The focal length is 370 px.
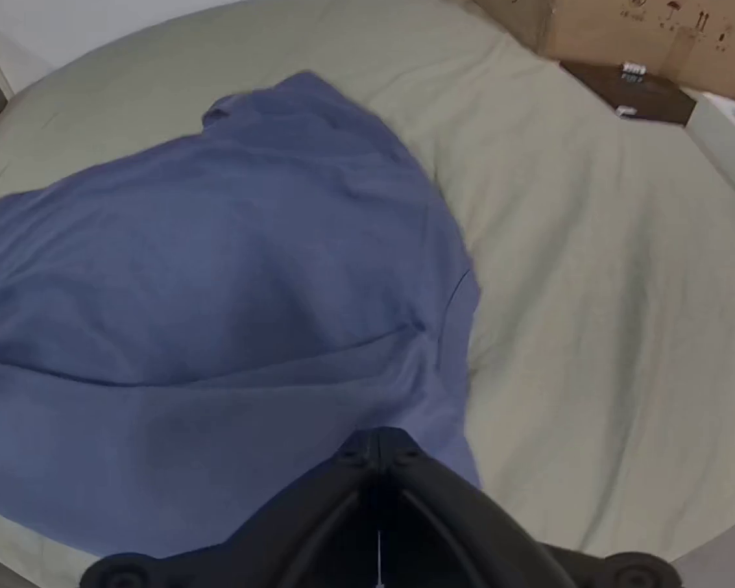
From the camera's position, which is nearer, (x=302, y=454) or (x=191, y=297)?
(x=302, y=454)

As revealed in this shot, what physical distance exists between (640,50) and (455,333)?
1.994 feet

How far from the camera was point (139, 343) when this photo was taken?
220 mm

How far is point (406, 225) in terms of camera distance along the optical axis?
0.253 metres

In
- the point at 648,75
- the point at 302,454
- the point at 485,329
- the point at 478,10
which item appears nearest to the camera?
the point at 302,454

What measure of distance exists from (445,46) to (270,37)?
0.296m

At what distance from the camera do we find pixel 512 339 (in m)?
0.211

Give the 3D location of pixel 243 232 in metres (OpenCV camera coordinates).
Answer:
(-0.091, -0.045, 0.259)

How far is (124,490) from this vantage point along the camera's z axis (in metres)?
0.164

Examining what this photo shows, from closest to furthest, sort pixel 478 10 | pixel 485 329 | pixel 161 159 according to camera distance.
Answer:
pixel 485 329 → pixel 161 159 → pixel 478 10

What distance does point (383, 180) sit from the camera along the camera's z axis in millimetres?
278

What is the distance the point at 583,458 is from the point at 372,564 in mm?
148

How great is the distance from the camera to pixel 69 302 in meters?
0.240

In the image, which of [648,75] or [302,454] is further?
[648,75]

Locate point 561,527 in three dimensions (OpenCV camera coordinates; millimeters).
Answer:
(100, 124, 151)

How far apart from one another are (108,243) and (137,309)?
9.1 cm

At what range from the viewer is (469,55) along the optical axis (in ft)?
1.407

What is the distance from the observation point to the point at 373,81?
0.388m

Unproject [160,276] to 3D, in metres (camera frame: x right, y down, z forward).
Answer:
(-0.153, -0.012, 0.246)

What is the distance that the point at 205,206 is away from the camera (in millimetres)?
277

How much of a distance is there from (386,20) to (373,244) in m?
0.528

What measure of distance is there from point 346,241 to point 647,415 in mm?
229

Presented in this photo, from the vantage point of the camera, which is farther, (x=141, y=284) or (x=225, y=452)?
(x=141, y=284)
